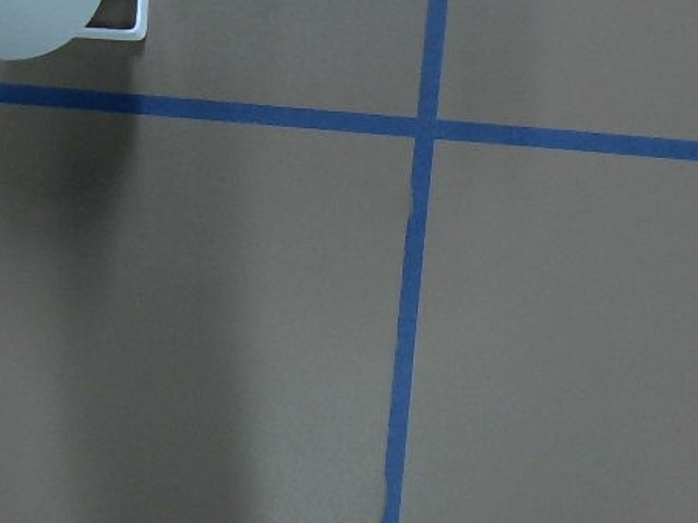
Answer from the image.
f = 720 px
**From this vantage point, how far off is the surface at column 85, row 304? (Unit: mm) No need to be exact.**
About 362 mm

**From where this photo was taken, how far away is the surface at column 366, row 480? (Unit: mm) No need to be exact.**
About 373 mm

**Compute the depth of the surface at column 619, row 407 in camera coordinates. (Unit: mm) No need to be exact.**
About 375 mm

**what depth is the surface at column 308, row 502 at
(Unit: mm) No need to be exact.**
About 373 mm

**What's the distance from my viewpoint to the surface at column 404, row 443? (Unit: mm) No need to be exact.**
About 373 mm

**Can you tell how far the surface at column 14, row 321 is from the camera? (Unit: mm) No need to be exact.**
About 361 mm

